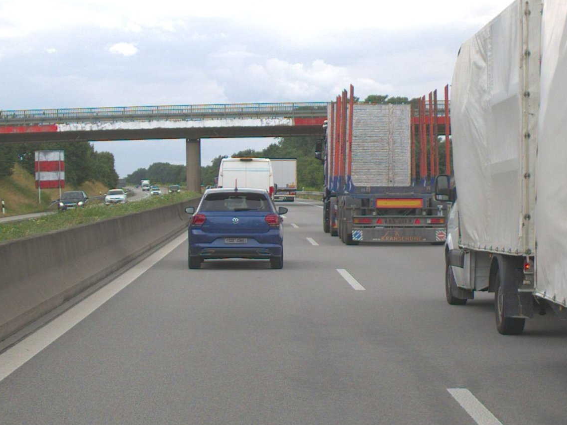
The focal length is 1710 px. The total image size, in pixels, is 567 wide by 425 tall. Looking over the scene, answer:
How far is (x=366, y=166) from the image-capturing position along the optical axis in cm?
4062

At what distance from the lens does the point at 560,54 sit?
14610mm

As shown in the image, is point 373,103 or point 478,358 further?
point 373,103

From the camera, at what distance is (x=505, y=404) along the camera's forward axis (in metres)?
11.9

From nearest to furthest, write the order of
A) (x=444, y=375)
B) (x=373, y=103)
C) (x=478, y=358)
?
1. (x=444, y=375)
2. (x=478, y=358)
3. (x=373, y=103)

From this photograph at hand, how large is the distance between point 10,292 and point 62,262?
14.3 ft

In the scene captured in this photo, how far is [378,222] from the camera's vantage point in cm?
4036

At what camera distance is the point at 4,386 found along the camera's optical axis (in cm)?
1287

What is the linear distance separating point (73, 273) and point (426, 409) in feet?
37.1

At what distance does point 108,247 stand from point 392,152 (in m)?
23.6

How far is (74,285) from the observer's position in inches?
855

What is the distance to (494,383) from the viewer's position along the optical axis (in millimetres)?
13141

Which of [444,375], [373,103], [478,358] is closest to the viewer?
[444,375]

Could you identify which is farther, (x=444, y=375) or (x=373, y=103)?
(x=373, y=103)

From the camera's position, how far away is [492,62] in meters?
18.0

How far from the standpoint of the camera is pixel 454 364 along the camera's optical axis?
14.5 m

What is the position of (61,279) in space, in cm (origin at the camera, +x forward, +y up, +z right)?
(2115, -83, -275)

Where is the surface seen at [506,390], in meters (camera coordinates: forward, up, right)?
(12.62, -1.31, 1.65)

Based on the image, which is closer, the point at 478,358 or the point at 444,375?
the point at 444,375

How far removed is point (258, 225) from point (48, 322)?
10157 mm

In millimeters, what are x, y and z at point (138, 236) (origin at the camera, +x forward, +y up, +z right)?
(34241, -483, -2919)

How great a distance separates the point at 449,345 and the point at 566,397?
13.4ft

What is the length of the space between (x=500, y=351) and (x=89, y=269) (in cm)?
977
